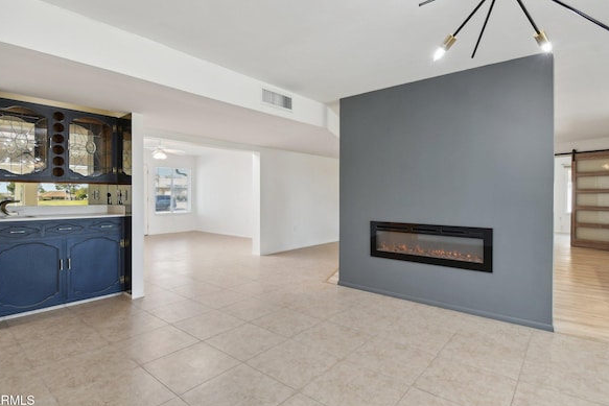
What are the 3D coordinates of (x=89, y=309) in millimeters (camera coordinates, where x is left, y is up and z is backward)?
(2595, -1281, -3770)

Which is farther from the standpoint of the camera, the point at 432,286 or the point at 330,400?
the point at 432,286

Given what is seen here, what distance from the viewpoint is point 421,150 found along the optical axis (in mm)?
4060

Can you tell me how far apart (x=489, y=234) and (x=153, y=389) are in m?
3.54

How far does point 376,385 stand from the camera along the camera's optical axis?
2352 mm

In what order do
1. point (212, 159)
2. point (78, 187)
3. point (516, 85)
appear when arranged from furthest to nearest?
1. point (212, 159)
2. point (78, 187)
3. point (516, 85)

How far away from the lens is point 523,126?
342cm

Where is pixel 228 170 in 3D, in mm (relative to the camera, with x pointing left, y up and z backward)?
(2556, 1088, -10531)

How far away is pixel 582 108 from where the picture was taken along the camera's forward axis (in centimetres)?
531

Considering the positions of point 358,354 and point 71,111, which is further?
point 71,111

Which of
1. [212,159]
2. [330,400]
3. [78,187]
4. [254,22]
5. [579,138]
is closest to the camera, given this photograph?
[330,400]

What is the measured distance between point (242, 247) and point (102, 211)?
158 inches

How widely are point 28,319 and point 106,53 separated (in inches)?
118

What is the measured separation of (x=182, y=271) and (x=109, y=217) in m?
1.84

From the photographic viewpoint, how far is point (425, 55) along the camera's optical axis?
327cm

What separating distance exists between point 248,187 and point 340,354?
25.4 ft

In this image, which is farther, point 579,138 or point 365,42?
point 579,138

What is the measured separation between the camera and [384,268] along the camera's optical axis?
14.3 ft

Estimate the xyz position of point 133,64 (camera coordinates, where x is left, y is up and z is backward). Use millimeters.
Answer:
(1515, 1229, -2741)

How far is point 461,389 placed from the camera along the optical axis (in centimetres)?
232

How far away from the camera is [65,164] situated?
3.82m

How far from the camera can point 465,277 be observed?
3.76m

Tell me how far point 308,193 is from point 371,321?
531 cm
